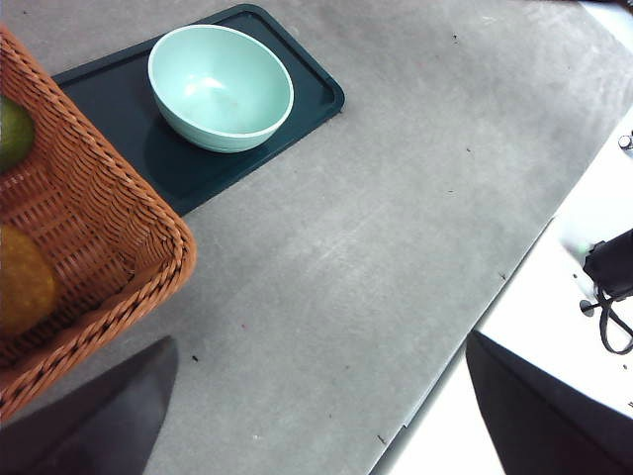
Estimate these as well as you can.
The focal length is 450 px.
(1) The bowl at pixel (223, 88) — how wide is it in reality in cm?
Solution: Roughly 12.3 centimeters.
(2) What's the distance from my viewpoint to the tray at pixel (111, 89) in cm?
Solution: Roughly 40.6 centimeters.
